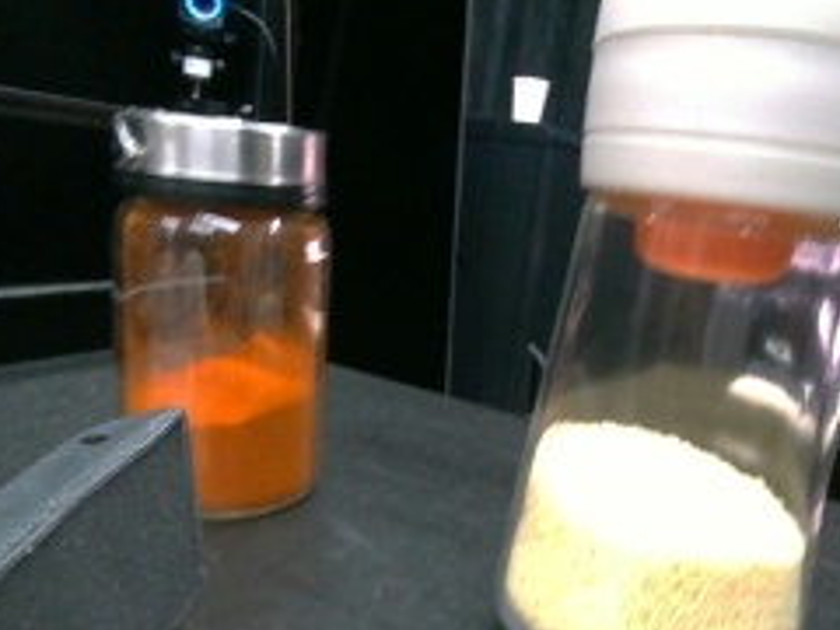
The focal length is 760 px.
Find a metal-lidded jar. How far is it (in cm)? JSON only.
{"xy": [218, 313], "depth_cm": 18.9}
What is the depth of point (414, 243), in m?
1.36
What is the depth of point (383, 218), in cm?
138.5
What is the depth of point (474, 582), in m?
0.19
